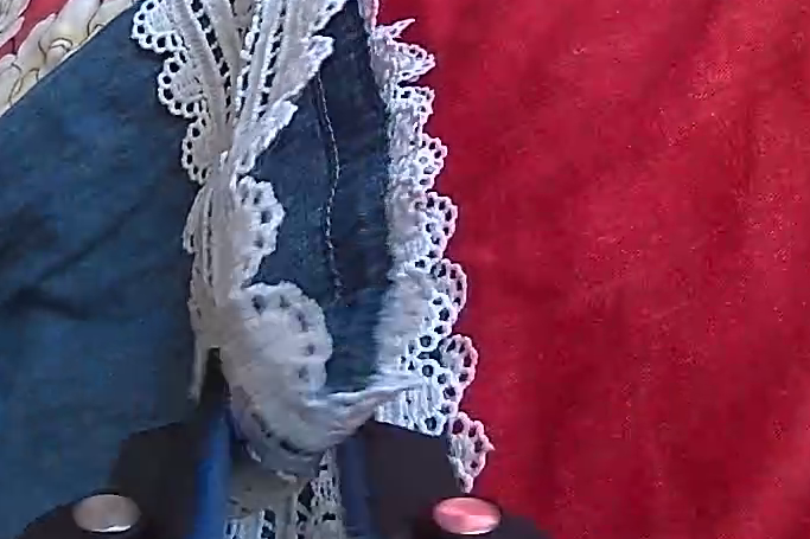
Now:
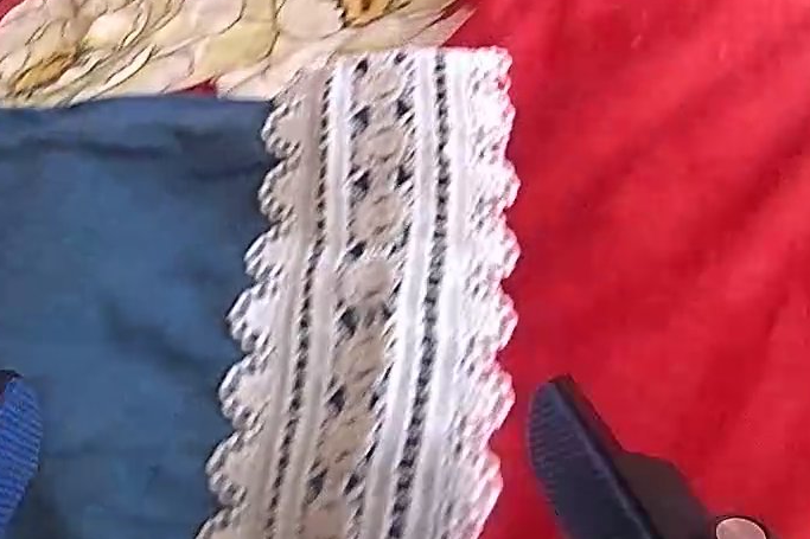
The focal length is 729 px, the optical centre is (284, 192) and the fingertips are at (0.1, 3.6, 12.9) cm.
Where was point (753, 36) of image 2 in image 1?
out of view
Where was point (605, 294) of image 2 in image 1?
[570, 155]
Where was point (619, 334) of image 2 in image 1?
[594, 190]
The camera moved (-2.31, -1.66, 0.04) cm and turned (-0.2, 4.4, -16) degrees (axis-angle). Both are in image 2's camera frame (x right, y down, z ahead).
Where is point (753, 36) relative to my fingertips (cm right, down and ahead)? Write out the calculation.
Same point in image 1: out of view, so can't triangulate
Depth ≈ 18.7 cm
Right of the camera ≈ 14.5 cm
Down from the camera ≈ -4.8 cm
From the fingertips = (right, down, depth) - fingertips = (14.5, -4.8, 18.7) - (0.1, 3.6, 12.9) = (14.4, -8.4, 5.8) cm
Between the fingers? no
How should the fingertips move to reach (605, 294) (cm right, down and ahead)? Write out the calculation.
Same point in image 1: (570, 155)
Lens distortion: too large to triangulate
Depth ≈ 15.9 cm
Right of the camera ≈ 7.6 cm
Down from the camera ≈ 2.4 cm
From the fingertips = (right, down, depth) - fingertips = (7.6, 2.4, 15.9) - (0.1, 3.6, 12.9) = (7.5, -1.2, 3.0) cm
Between the fingers? no
